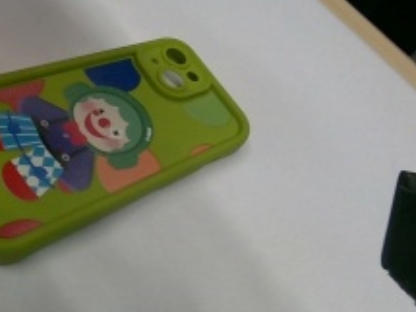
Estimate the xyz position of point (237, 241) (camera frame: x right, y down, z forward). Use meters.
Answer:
(0.012, 0.039, 0.197)

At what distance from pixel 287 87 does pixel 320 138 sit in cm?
4.0

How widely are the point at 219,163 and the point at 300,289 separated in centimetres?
6.9

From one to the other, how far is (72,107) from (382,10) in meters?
1.634

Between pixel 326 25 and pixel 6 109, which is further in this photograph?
pixel 326 25

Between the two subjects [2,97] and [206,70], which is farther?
[206,70]

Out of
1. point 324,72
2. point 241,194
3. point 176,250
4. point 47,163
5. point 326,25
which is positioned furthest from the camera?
point 326,25

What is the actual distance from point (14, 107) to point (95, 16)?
9.3 centimetres

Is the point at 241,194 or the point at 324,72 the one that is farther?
the point at 324,72

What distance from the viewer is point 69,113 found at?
0.578 ft

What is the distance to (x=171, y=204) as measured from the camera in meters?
0.190

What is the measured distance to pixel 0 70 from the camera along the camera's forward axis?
0.183 metres

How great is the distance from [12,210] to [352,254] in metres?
0.168

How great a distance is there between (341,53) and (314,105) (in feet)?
0.267

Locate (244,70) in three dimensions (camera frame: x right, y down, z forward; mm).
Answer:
(22, -54, 271)

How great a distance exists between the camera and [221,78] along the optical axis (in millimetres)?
256

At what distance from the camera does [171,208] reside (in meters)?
0.188

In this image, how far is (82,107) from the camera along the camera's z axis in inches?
7.12

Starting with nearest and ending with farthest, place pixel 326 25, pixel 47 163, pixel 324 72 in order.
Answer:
pixel 47 163 < pixel 324 72 < pixel 326 25

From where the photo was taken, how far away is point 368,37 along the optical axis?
1.448ft

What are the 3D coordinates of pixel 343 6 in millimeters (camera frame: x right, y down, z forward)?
(136, -154, 458)

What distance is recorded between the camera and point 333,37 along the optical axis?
1.153 ft

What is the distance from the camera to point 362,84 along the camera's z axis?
0.331 meters
